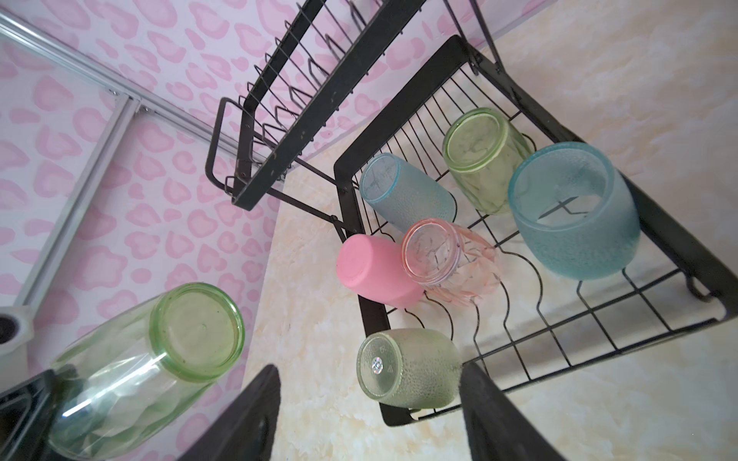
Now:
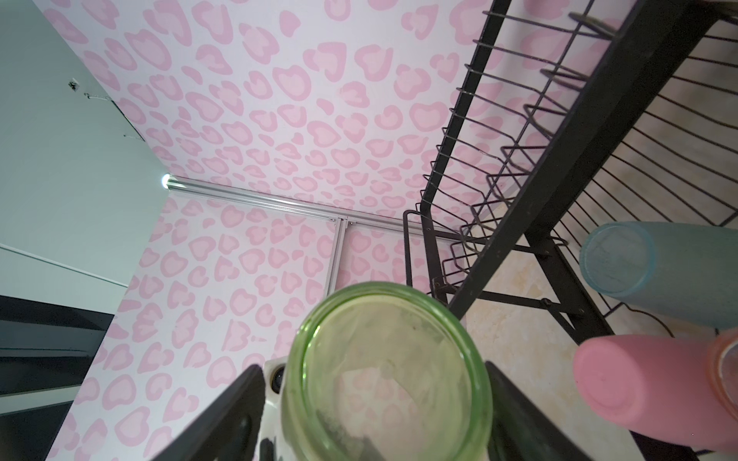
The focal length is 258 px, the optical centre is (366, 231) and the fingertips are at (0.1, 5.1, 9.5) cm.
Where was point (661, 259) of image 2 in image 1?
[399, 180]
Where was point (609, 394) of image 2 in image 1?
[352, 269]
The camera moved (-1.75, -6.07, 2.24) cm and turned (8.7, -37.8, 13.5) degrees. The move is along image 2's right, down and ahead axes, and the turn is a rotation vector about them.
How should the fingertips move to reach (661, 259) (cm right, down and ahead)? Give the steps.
Match in image 1: (399, 180)
Lens distortion: small
Without the rotation = (399, 180) rotated by (-8.7, 37.8, -13.5) degrees = (603, 176)
Shift in y = 176 - 259 = -83 px
Pixels from centre = 176 - 231 = -55 px
Depth = (focal length × move down - pixels from centre × move ahead) / shift = (258 × (-6.07) - (-55) × 2.24) / (-83) = (-1566.06 - (-123.2)) / (-83) = -1442.86 / (-83) = 17.4 cm
Right of the camera = (x - centre x) × depth / focal length = (661 - 366) × 17.4 / 258 = 19.9 cm
Down from the camera = (y - centre y) × depth / focal length = (259 - 231) × 17.4 / 258 = 1.9 cm
From the fingertips = (right, down, depth) - fingertips = (19.9, 1.9, 17.4) - (0.1, 5.1, 9.5) = (19.8, -3.2, 7.9) cm
If I closed now, would that point be between the fingertips? no
